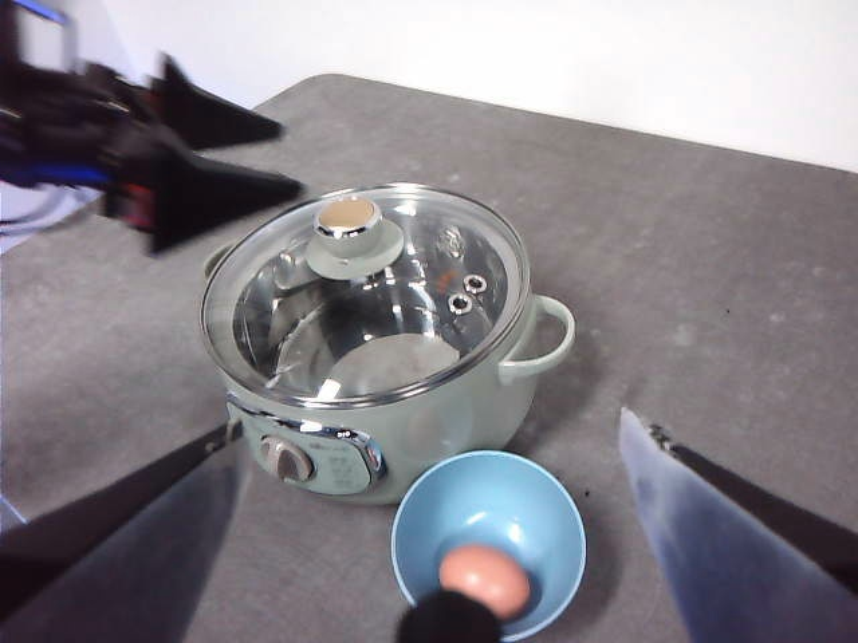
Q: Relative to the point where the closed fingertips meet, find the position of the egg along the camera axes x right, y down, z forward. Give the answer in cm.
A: (2.6, 13.3, 24.7)
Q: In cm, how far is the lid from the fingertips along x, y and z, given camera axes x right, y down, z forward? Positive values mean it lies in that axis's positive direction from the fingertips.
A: (-6.4, -4.8, 40.6)
